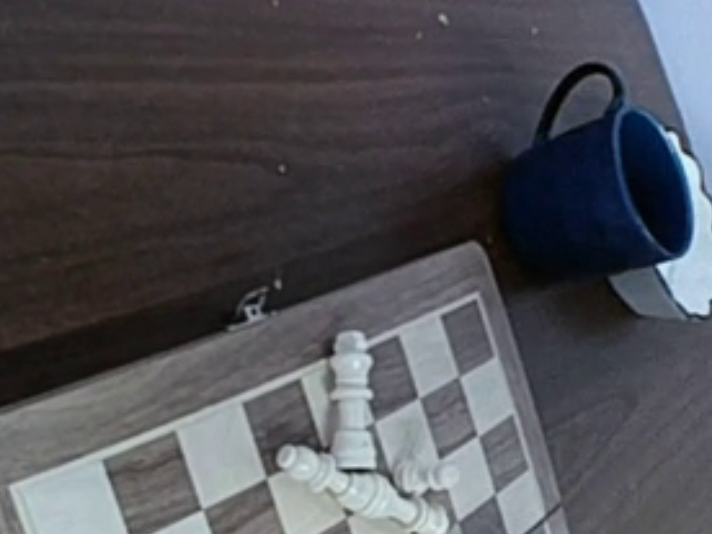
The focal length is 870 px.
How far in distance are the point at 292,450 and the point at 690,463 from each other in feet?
1.36

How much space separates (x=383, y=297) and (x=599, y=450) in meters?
0.23

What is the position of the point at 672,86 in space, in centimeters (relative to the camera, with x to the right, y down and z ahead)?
(29.1, -15.9, 75.0)

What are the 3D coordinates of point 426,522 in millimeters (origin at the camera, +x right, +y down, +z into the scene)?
(31, 104, 347)

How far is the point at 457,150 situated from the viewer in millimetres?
483

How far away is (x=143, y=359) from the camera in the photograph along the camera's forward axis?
29.5 centimetres

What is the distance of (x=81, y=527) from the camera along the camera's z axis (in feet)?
0.85

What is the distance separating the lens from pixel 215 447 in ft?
0.99

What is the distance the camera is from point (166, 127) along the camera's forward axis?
13.69 inches

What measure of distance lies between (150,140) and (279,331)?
0.305 ft

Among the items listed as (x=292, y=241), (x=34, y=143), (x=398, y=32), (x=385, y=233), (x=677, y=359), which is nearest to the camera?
(x=34, y=143)

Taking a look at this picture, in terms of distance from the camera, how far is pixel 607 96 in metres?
0.63

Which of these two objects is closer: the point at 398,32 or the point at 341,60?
the point at 341,60

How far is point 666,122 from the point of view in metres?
0.73

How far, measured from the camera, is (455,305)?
0.41 m

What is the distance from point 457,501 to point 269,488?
0.350ft

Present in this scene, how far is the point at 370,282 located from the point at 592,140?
16.5 centimetres

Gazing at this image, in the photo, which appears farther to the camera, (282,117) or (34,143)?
(282,117)

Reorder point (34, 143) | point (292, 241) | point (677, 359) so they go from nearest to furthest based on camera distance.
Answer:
point (34, 143) < point (292, 241) < point (677, 359)

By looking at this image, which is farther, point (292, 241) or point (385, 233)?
point (385, 233)

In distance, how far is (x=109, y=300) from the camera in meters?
0.31

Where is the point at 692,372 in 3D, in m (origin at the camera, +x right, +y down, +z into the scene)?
(0.263, 0.081, 0.644)

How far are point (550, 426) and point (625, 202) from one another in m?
0.14
